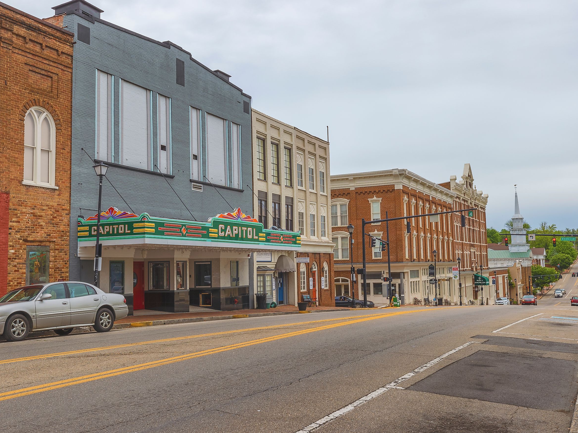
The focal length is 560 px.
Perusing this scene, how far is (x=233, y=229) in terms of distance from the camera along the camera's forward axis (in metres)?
25.9

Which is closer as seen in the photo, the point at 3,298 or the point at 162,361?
the point at 162,361

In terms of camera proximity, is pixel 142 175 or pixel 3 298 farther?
pixel 142 175

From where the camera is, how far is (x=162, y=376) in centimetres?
896

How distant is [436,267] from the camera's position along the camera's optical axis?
66.0 metres

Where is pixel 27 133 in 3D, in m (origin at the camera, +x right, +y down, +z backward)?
(-9.70, -3.10, -20.62)

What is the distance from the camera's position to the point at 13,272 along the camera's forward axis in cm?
1943

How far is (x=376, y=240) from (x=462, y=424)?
168 ft

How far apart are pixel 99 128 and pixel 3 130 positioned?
4584 mm

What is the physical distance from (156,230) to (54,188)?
4148mm

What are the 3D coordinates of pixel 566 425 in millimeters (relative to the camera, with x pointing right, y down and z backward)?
(3420, 2571, -7011)

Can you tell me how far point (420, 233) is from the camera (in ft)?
203

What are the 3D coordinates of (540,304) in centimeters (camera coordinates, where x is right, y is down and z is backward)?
(3477, 1226, -7872)

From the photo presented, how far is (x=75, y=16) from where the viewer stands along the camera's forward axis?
22.6m

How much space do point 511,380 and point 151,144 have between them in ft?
66.2

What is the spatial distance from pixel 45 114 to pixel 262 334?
12.7m

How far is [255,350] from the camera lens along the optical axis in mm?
11884

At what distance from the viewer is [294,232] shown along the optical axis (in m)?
31.5

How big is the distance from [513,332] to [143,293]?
16772mm

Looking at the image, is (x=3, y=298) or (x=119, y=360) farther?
(x=3, y=298)

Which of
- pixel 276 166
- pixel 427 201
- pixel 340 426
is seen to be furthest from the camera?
pixel 427 201

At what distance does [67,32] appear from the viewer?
2200 centimetres

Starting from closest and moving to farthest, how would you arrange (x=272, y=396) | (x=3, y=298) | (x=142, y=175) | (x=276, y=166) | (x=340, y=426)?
(x=340, y=426)
(x=272, y=396)
(x=3, y=298)
(x=142, y=175)
(x=276, y=166)
